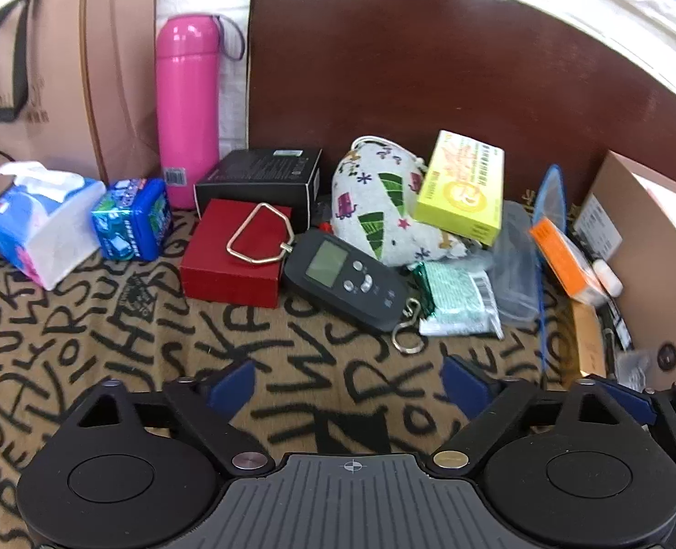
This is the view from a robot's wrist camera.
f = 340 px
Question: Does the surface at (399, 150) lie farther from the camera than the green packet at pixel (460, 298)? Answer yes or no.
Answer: Yes.

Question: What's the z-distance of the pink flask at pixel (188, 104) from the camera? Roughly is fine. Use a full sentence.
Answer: The picture puts the pink flask at pixel (188, 104) at a depth of 27 cm.

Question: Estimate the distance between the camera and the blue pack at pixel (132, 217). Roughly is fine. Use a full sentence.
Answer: The blue pack at pixel (132, 217) sits 23 cm from the camera.

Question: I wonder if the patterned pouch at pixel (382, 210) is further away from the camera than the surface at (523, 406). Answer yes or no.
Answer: Yes.

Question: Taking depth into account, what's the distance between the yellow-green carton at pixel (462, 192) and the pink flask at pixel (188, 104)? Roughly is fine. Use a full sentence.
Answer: As the crow flies, the yellow-green carton at pixel (462, 192) to the pink flask at pixel (188, 104) is 26 cm.

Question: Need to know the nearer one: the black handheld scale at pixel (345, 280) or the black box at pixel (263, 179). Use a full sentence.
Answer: Measured from the camera, the closer of the black handheld scale at pixel (345, 280) and the black box at pixel (263, 179) is the black handheld scale.

